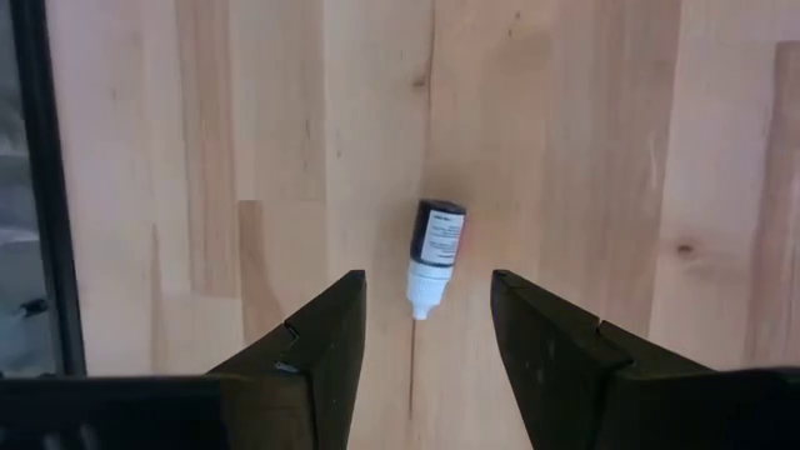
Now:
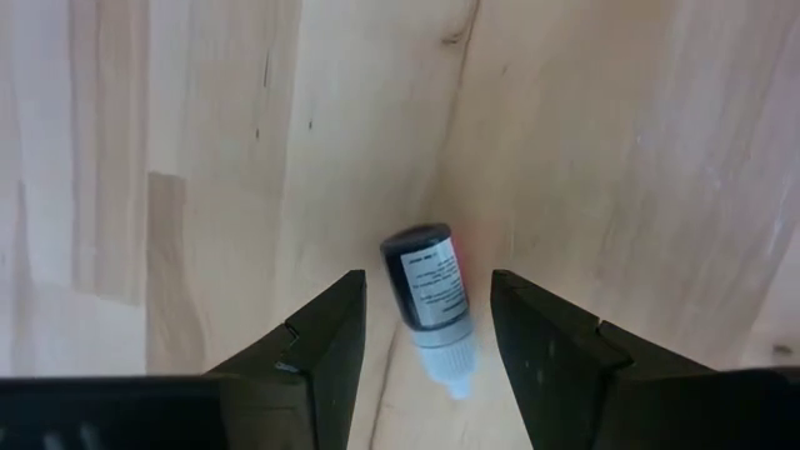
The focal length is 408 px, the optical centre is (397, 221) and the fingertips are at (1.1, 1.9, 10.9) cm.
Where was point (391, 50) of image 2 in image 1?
[383, 96]
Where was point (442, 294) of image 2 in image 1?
[443, 245]
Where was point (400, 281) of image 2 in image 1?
[422, 226]
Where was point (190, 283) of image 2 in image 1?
[270, 275]
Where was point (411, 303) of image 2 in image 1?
[421, 242]
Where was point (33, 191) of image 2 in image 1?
[161, 228]
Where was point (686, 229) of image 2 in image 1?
[595, 179]
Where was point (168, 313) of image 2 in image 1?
[256, 300]
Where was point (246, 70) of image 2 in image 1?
[295, 125]
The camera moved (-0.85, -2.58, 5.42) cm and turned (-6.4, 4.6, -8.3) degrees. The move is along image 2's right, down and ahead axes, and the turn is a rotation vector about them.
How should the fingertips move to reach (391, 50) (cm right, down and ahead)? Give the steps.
In image 1: (383, 96)
Lens distortion: small
With the camera's turn undone = (383, 96) rotated by (6.4, -4.6, 8.3) degrees = (371, 40)
Parallax in x = 371 − 391 = -20 px
Pixels from centre = 371 − 397 = -26 px
Depth = (focal length × move right − pixels from centre × move ahead) ÷ parallax = (408 × (-0.85) − (-26) × 5.42) ÷ (-20) = (-346.8 − (-140.92)) ÷ (-20) = -205.88 ÷ (-20) = 10.3 cm
Right of the camera = (x − centre x) × depth ÷ focal length = (391 − 397) × 10.3 ÷ 408 = -0.2 cm
Down from the camera = (y − centre y) × depth ÷ focal length = (50 − 221) × 10.3 ÷ 408 = -4.3 cm
Offset = (right, down, depth) − fingertips = (-0.2, -4.3, 10.3) − (1.1, 1.9, 10.9) = (-1.3, -6.2, -0.6) cm
If I closed now, would that point be between the fingertips? no
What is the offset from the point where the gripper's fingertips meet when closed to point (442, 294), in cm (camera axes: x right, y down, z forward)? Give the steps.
In image 1: (443, 245)
Lens distortion: small
With the camera's turn undone = (443, 245) rotated by (6.4, -4.6, 8.3) degrees = (409, 203)
Parallax in y = 203 − 294 = -91 px
Pixels from centre = 203 − 221 = -18 px
Depth = (focal length × move down − pixels from centre × move ahead) ÷ parallax = (408 × (-2.58) − (-18) × 5.42) ÷ (-91) = (-1052.64 − (-97.56)) ÷ (-91) = -955.08 ÷ (-91) = 10.5 cm
Right of the camera = (x − centre x) × depth ÷ focal length = (442 − 397) × 10.5 ÷ 408 = 1.2 cm
Down from the camera = (y − centre y) × depth ÷ focal length = (294 − 221) × 10.5 ÷ 408 = 1.9 cm
Offset = (right, down, depth) − fingertips = (1.2, 1.9, 10.5) − (1.1, 1.9, 10.9) = (0.1, 0.0, -0.4) cm
If I closed now, would that point be between the fingertips? yes
